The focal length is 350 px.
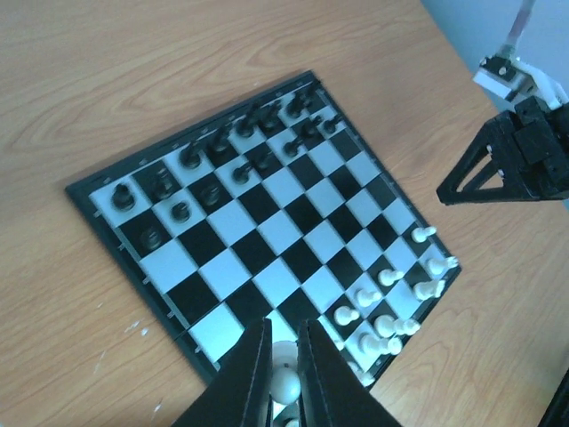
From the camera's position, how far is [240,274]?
0.291 meters

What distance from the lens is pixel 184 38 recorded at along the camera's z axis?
360mm

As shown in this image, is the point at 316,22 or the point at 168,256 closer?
the point at 168,256

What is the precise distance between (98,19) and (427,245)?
0.404 m

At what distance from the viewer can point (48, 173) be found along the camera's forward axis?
0.273m

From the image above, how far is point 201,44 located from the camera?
0.366 metres

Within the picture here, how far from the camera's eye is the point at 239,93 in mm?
365

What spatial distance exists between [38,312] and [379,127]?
0.388 m

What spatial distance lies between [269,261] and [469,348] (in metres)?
0.253

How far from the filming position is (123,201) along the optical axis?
0.857ft

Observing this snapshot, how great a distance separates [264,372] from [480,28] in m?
0.677

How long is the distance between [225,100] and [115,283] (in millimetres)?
204

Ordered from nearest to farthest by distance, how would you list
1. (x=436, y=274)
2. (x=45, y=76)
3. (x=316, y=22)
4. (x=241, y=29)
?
(x=45, y=76), (x=436, y=274), (x=241, y=29), (x=316, y=22)

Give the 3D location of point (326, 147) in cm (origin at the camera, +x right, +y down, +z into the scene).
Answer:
(4.7, -7.1, 36.6)

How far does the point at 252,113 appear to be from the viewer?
314 mm

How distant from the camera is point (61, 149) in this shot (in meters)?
0.282

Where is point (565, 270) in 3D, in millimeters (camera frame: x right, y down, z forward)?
(398, 79, 482)

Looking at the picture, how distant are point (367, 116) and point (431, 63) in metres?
0.176

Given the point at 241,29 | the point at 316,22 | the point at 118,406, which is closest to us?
the point at 118,406

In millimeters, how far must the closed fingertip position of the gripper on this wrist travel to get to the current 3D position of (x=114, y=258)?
208

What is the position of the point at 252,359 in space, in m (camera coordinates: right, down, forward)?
(-0.006, 0.029, 0.070)

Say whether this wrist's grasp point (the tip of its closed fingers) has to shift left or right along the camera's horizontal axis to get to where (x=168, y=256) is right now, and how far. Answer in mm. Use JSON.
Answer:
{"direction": "left", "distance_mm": 90}

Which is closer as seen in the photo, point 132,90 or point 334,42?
point 132,90

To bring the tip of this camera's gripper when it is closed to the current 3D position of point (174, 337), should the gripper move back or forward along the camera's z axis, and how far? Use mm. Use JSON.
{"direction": "forward", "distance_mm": 163}

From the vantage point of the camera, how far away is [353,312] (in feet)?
0.966

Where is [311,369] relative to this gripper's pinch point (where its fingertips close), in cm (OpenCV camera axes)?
(0.5, -0.4, -2.6)

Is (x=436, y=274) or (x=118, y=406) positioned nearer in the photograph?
(x=118, y=406)
